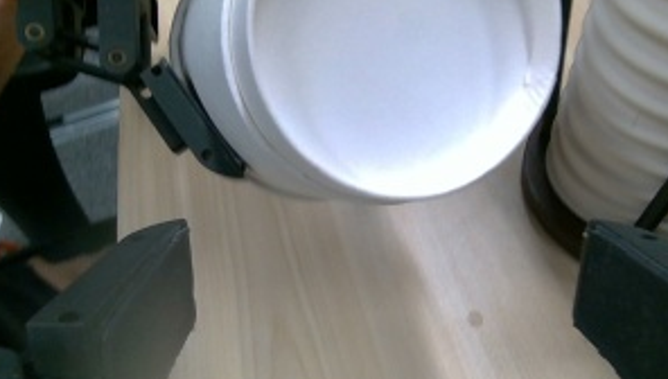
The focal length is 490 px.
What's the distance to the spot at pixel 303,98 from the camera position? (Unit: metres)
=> Approx. 0.087 metres.
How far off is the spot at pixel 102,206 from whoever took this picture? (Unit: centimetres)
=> Approx. 102.6 centimetres.
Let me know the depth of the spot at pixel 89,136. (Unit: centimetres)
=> Approx. 116.7 centimetres.
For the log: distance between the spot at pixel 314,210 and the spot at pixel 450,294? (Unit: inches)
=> Approx. 3.0 inches.
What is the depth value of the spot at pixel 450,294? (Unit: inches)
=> Approx. 8.0 inches.
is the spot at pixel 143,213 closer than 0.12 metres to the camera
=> No.
